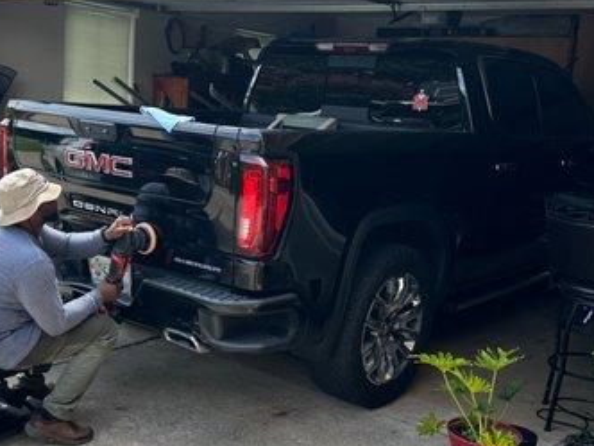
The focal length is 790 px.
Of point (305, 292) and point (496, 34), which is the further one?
point (496, 34)

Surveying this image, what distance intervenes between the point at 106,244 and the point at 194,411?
1.01m

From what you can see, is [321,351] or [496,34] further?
[496,34]

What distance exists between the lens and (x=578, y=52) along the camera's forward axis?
32.4 feet

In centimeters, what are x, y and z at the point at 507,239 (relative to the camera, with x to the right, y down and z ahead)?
(138, 11, 526)

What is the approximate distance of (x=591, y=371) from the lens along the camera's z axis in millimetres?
5291

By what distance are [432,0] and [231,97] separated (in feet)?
9.69

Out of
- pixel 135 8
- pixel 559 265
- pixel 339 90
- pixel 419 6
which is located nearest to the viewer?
pixel 559 265

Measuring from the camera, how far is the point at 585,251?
13.4 ft

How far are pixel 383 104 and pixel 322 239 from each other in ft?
5.58

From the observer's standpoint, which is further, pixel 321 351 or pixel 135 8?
pixel 135 8

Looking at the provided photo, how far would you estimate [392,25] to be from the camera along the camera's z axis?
25.2 ft

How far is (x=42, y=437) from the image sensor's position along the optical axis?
11.8 feet

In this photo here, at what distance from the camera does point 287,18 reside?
33.3 feet

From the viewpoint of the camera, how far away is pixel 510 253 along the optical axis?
17.6 ft

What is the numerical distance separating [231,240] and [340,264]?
24.4 inches

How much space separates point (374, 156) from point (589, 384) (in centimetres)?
228

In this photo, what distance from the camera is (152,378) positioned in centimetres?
450

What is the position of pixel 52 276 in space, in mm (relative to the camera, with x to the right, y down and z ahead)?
(-1074, 236, 3400)

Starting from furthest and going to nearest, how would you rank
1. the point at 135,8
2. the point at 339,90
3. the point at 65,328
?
the point at 135,8 → the point at 339,90 → the point at 65,328

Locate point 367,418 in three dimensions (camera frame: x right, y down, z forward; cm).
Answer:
(38, 104, 423)

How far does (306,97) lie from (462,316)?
2.12 meters

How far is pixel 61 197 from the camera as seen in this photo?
418cm
